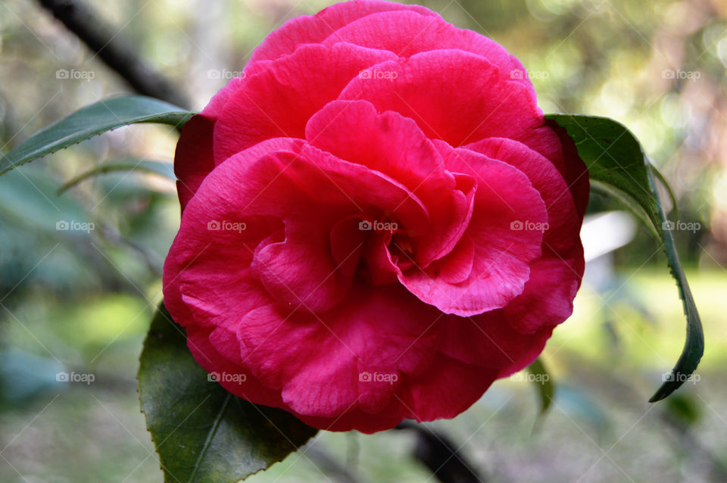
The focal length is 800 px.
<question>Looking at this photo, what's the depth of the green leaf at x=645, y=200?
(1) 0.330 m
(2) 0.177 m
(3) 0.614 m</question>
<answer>2</answer>
